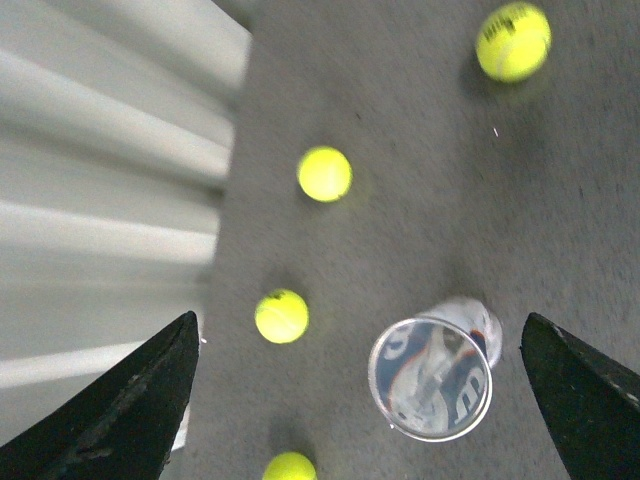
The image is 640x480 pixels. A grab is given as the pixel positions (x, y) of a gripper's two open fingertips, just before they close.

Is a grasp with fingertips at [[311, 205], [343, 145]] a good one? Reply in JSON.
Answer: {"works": true}

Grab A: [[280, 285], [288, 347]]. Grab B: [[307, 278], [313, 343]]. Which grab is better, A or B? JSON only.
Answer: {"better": "A", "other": "misses"}

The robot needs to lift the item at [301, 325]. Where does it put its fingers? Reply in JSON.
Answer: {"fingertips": [[284, 284], [284, 348]]}

